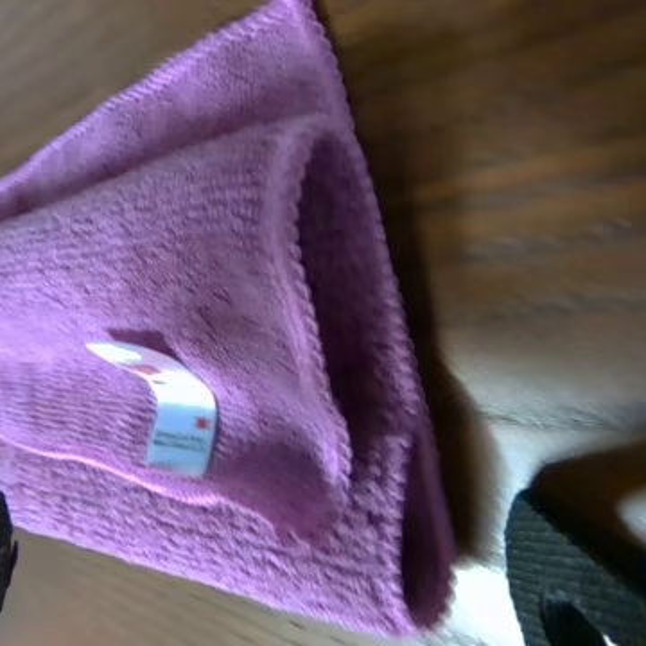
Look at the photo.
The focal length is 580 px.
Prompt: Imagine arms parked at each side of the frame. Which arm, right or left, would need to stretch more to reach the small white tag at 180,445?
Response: right

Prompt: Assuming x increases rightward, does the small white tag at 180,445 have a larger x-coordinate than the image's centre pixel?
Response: no

